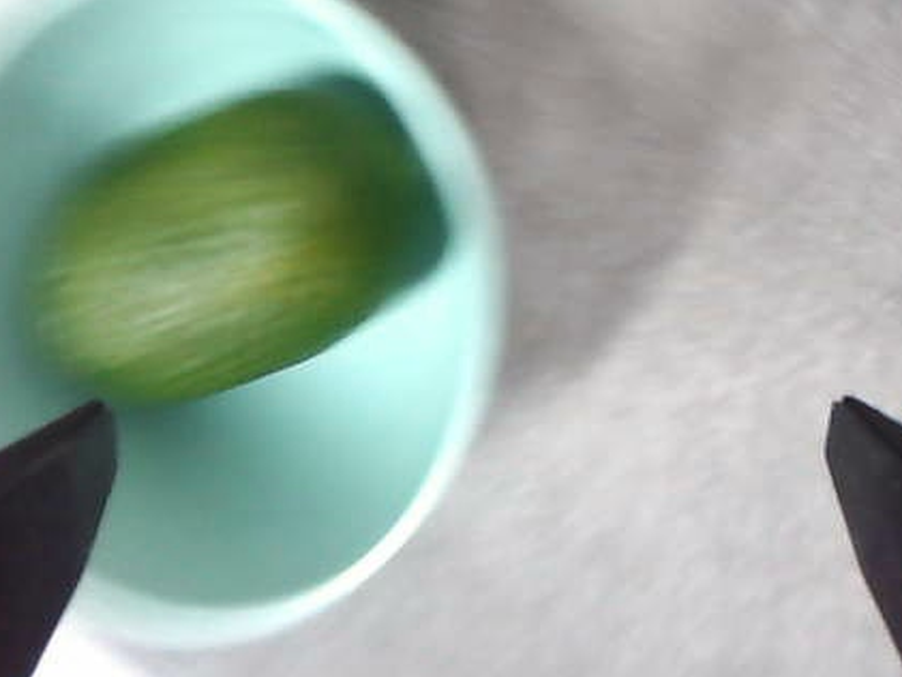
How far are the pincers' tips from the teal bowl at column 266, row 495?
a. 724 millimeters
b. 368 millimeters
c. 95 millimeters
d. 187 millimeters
c. 95 millimeters
